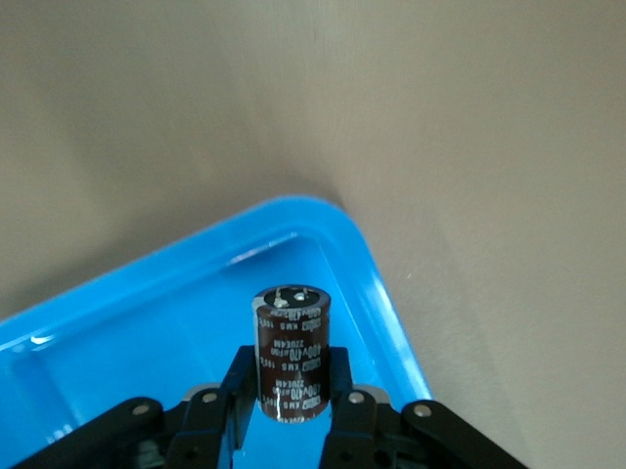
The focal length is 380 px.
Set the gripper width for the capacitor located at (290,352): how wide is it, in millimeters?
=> 28
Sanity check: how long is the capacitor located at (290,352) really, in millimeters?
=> 54
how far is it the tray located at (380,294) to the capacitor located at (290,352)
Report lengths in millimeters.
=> 69
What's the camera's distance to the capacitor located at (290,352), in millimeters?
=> 140
